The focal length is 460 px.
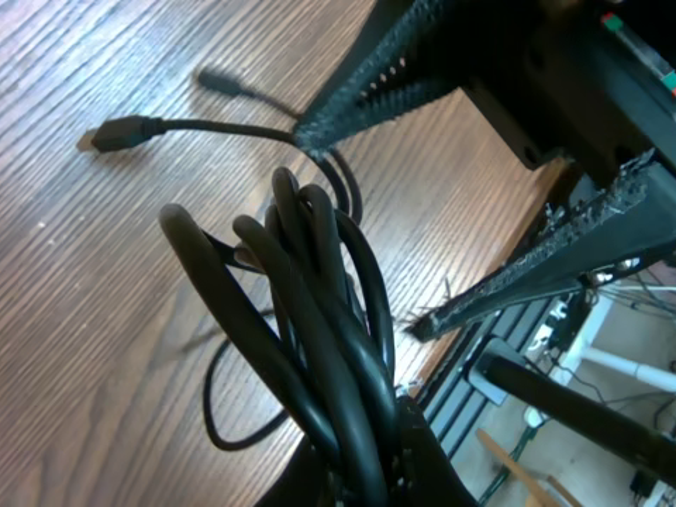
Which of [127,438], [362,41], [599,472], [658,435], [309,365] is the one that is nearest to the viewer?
[309,365]

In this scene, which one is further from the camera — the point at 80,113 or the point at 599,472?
the point at 599,472

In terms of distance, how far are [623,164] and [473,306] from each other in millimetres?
59

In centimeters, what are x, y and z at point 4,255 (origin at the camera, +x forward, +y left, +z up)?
(26.3, 17.9, -0.1)

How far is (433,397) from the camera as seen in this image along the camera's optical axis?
362 mm

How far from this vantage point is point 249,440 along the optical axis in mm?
330

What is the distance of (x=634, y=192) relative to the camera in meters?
0.11

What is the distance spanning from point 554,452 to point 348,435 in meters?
1.92

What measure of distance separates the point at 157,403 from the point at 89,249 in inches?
4.14

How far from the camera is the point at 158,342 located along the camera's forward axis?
11.75 inches

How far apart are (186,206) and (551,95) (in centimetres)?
22.4

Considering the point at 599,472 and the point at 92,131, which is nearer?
the point at 92,131

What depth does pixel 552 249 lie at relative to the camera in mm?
120

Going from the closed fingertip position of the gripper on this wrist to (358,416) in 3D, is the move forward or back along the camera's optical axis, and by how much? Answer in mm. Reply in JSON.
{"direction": "back", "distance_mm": 23}

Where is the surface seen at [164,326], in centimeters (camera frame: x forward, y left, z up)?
(29.9, 10.8, -4.6)

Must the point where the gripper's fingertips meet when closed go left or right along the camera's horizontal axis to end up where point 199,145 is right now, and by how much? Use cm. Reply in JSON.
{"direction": "left", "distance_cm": 9.3}

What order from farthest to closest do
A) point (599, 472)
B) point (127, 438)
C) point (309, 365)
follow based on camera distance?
point (599, 472), point (127, 438), point (309, 365)

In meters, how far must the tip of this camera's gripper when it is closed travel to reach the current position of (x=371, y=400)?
0.02

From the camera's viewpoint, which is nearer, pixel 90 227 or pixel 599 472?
pixel 90 227

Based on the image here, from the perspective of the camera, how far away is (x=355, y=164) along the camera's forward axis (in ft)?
1.08

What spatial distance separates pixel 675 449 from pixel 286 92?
0.32m

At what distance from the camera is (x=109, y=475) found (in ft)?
0.98

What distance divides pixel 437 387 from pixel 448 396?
1.2 centimetres

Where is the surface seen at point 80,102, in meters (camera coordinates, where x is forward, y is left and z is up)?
(0.266, 0.141, 0.084)

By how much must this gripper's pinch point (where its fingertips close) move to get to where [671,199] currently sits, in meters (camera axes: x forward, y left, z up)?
(0.010, -0.074, 0.047)

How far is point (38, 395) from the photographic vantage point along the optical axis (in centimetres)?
27.8

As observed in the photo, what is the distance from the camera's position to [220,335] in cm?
31.3
